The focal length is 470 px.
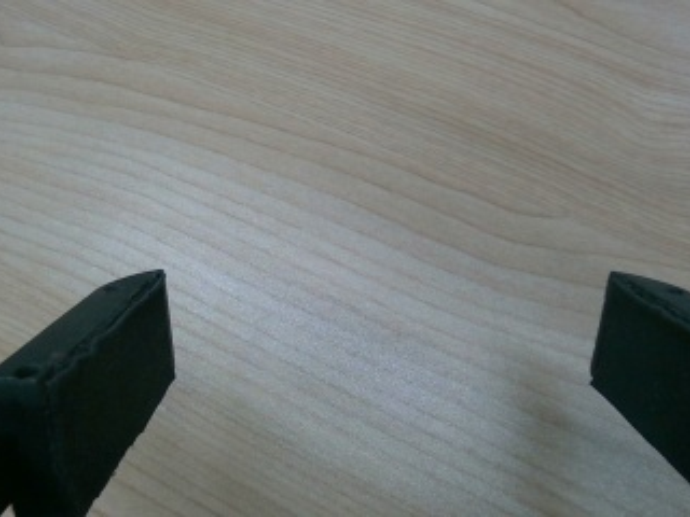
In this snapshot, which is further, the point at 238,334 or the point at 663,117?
the point at 663,117

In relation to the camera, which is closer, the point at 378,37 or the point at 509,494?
the point at 509,494

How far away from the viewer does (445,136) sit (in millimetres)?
152

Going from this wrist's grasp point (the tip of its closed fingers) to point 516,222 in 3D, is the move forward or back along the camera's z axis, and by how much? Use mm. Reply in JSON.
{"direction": "forward", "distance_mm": 25}

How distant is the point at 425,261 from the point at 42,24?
18.7 cm

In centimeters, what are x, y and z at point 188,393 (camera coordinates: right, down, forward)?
(-4.1, 3.5, 12.1)

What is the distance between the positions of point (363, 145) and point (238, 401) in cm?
8.8

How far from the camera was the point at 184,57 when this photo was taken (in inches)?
6.97

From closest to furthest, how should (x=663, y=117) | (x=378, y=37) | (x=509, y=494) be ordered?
(x=509, y=494) < (x=663, y=117) < (x=378, y=37)

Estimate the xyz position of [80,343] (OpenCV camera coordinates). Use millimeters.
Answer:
(-36, 12, 63)

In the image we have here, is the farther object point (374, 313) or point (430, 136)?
point (430, 136)

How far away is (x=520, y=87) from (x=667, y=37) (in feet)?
0.189

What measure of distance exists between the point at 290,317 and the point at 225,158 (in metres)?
0.061

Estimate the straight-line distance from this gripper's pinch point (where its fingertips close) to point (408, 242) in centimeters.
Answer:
2.9

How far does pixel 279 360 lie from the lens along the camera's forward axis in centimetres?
12.3

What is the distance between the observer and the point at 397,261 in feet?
0.439

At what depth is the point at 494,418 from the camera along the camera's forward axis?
114mm

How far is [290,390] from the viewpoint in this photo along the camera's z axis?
4.72 inches

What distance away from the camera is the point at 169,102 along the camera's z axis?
167mm

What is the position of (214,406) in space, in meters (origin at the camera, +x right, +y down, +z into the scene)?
(-0.033, 0.038, 0.119)

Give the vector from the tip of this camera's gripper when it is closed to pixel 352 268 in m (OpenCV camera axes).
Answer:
(-0.005, -0.006, 0.021)

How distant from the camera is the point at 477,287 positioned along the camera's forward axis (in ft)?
0.424

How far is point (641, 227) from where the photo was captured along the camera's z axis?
13.4cm

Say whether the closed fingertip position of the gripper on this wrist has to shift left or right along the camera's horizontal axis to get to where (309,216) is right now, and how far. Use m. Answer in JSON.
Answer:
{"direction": "left", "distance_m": 0.018}

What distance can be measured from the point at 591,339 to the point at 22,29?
23.9cm

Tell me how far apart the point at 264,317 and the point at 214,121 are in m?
0.075

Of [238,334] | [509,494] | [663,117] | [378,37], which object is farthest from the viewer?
[378,37]
